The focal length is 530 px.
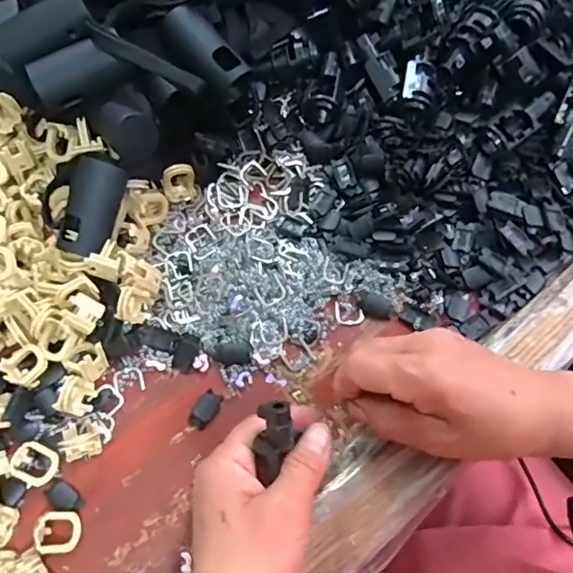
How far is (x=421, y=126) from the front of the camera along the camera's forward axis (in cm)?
38.3

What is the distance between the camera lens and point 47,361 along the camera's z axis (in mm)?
321

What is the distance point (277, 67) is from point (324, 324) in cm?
20.0

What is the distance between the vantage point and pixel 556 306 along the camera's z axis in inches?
13.72

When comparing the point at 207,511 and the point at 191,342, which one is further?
the point at 191,342

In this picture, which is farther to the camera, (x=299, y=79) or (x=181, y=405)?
(x=299, y=79)

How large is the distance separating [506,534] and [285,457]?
216 millimetres

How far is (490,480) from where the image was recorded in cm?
41.5

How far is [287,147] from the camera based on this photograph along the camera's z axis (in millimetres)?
389

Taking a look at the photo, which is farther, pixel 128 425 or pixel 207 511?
pixel 128 425

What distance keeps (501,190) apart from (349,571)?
268 millimetres

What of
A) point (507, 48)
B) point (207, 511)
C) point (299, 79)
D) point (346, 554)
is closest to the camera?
point (207, 511)

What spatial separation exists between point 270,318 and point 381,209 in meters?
0.109

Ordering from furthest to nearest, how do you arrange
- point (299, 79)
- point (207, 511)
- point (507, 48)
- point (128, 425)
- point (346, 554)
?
point (299, 79), point (507, 48), point (128, 425), point (346, 554), point (207, 511)

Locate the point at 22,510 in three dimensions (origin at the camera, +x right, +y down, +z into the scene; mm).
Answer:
(-156, 132, 306)

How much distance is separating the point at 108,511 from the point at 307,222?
0.731ft

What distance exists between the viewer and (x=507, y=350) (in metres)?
0.335

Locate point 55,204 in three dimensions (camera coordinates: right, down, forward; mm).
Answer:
(-157, -56, 357)

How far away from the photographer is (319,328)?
0.350 meters

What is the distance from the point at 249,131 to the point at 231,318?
138 mm

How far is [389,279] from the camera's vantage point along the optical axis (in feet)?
1.179

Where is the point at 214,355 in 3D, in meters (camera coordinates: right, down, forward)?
(-0.046, 0.045, 0.340)

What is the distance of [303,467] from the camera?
255 mm
